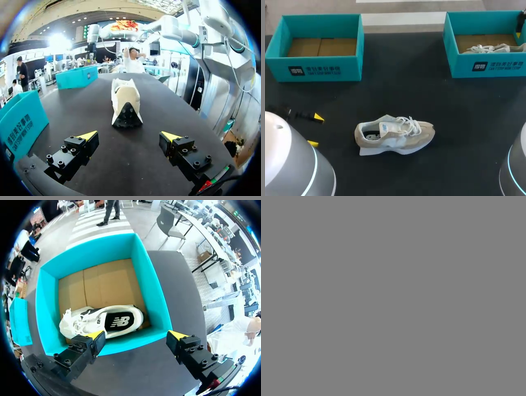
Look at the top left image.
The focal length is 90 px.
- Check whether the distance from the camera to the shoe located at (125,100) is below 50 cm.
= yes
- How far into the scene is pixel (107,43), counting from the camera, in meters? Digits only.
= 5.470
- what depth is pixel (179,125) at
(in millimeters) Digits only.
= 252
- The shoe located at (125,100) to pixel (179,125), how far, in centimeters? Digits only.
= 20.4
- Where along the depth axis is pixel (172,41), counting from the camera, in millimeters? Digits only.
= 1102
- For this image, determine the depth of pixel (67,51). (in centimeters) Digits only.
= 423.2
